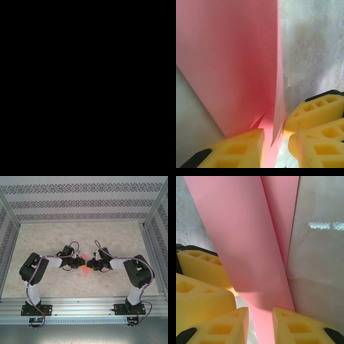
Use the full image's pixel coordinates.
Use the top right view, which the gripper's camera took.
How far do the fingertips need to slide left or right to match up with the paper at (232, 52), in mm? Left 28 mm
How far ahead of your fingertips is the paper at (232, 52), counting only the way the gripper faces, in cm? 1.1 cm
